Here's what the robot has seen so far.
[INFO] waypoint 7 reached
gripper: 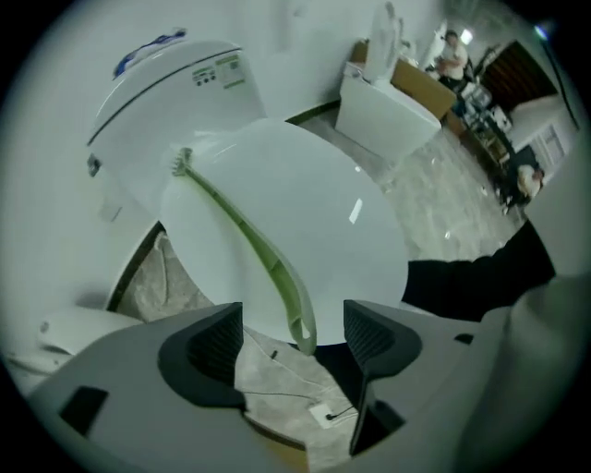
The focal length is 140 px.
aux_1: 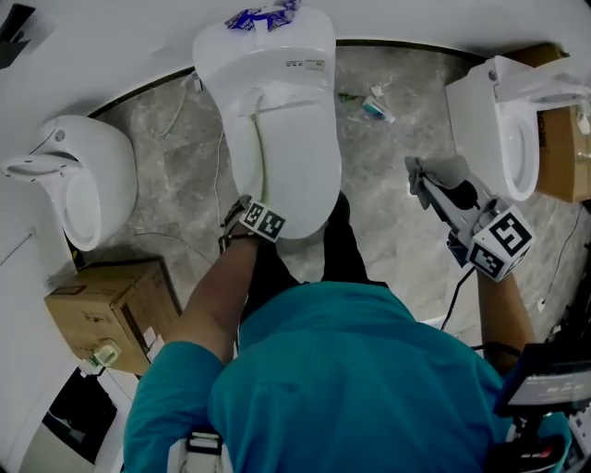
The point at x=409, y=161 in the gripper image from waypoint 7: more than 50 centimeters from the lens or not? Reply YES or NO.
YES
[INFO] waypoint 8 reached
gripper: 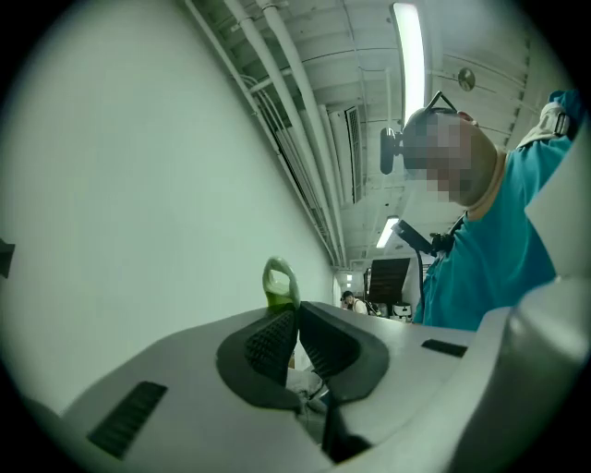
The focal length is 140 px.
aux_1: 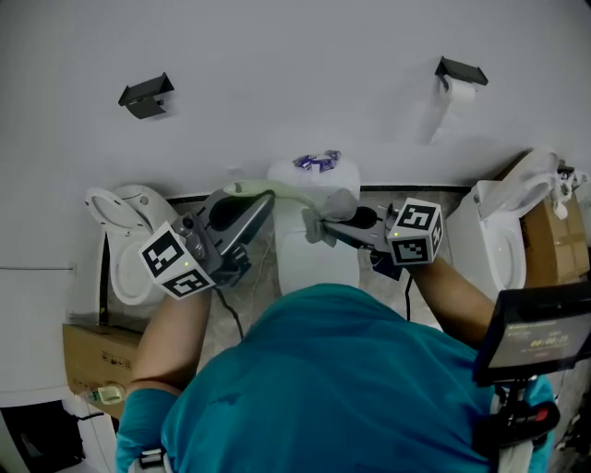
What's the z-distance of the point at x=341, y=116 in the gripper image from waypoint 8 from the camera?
96.2 centimeters, roughly.
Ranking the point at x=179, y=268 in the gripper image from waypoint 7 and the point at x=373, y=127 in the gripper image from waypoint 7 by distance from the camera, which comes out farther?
Looks like the point at x=373, y=127 in the gripper image from waypoint 7.
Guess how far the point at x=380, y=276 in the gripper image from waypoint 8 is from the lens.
The depth is 398.4 centimeters.
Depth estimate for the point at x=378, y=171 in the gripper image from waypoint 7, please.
Estimated at 81.4 centimeters.
